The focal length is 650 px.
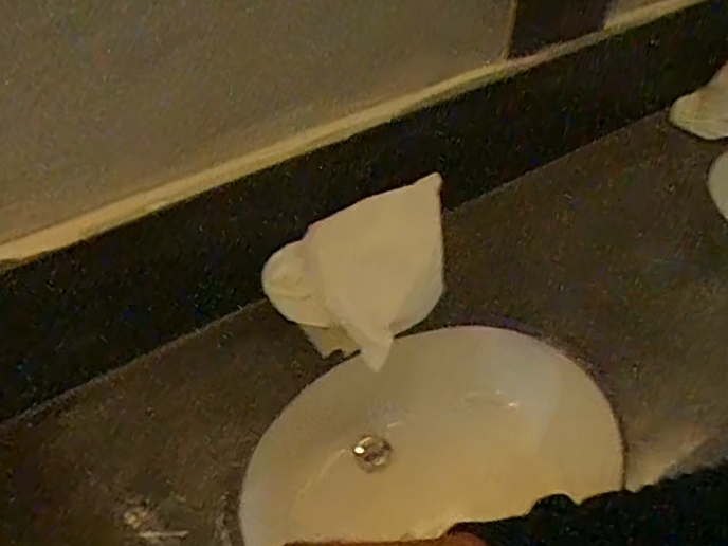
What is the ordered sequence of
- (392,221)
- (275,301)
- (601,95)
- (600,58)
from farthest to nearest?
(275,301), (392,221), (601,95), (600,58)

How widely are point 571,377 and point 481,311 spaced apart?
0.540 feet

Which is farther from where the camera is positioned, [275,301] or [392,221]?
[275,301]

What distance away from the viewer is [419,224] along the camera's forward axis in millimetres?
639

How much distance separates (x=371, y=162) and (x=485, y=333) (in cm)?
28.9

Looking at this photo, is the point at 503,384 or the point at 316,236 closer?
the point at 316,236

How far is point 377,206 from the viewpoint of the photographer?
657mm

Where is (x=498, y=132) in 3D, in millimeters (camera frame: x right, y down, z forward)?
(142, -148, 686)

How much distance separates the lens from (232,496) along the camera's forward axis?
66.9 cm

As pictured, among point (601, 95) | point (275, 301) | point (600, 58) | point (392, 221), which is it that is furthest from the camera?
point (275, 301)

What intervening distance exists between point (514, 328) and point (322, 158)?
33.6 cm

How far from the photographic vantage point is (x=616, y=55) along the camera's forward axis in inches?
16.70

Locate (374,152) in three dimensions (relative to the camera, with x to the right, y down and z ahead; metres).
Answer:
(0.011, -0.127, 0.687)

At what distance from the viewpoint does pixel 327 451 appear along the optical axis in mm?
898

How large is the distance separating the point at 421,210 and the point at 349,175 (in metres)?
0.116

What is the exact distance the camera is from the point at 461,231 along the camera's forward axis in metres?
0.795

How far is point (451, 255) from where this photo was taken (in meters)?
0.837

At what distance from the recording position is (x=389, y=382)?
2.960 ft

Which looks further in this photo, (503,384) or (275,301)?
(503,384)

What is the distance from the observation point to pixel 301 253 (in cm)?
74.8

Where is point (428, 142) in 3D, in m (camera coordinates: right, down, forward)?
(0.069, -0.140, 0.697)

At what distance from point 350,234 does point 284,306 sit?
12.6 cm

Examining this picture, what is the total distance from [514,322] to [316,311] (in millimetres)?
260
